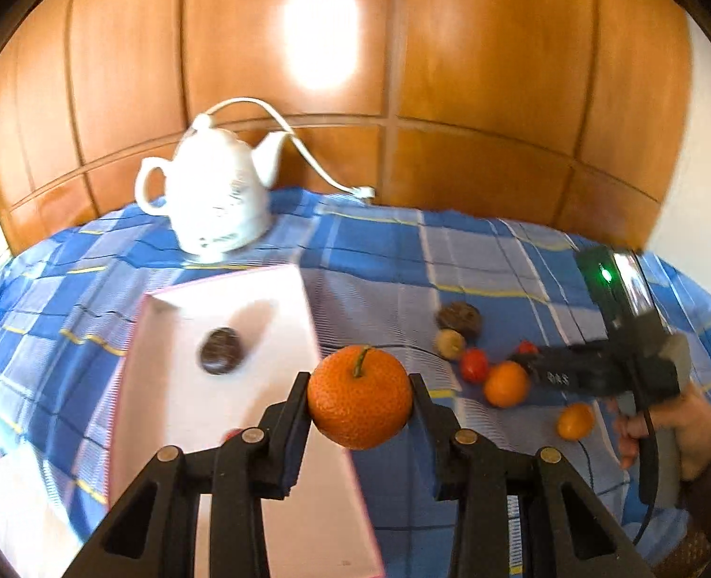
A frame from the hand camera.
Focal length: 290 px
Prompt: Which is the far one, the pink-edged white tray seen at column 180, row 401 or pixel column 275, row 150?
Response: Pixel column 275, row 150.

Prompt: Pixel column 285, row 224 from the pink-edged white tray seen at column 180, row 401, distance?
Response: 313 millimeters.

Prompt: between pixel column 433, row 315 and pixel column 442, row 94 which is further from camera
Response: Pixel column 442, row 94.

Prompt: How far off is pixel column 325, row 262 from whoever took this picture?
Response: 360 millimeters.

Prompt: Checking: how far is pixel column 332, row 431 from my camera right now?
Response: 92 millimeters.

Prompt: Compute the depth of pixel column 529, row 414 in camera coordinates.
Response: 212 millimeters.

Prompt: Let me know the depth of pixel column 285, row 224.
Response: 446 millimeters.

Prompt: In three-dimensional space, how far apart are pixel column 529, row 414 and pixel column 332, row 431?
Response: 216 millimeters.

